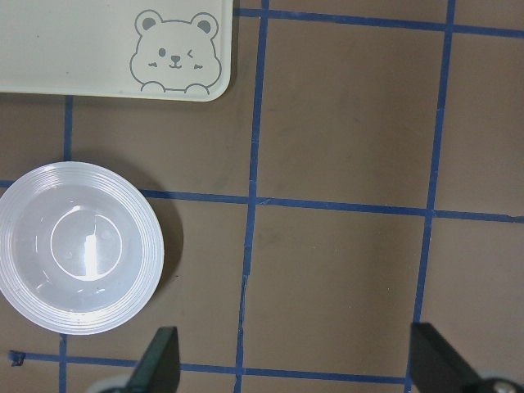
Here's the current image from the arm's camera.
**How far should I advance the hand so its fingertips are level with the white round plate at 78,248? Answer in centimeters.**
Around 34.2 centimeters to go.

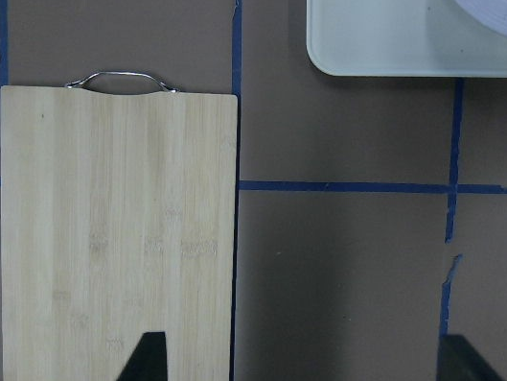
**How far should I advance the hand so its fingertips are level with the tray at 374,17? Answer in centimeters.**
Around 33.5 centimeters to go.

